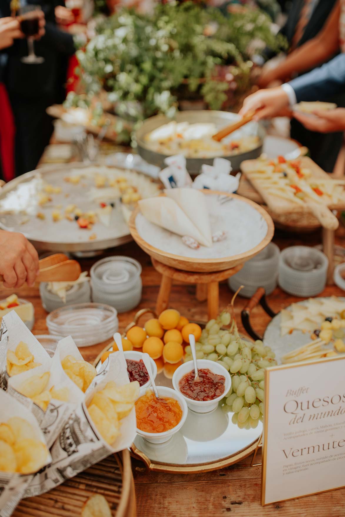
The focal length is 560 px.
The surface at 211,385 and the surface at 100,223 differ in depth, and the closer of them is the surface at 211,385.
Seen from the camera, the bunch of green grapes at 238,368 lies at a depth of 0.84 metres.
For the pile of orange fruit at 161,340 versus the surface at 78,243, closer to the camera is the pile of orange fruit at 161,340.
A straight line from the surface at 211,385 to the bunch of green grapes at 238,368 would be 0.05 metres long.
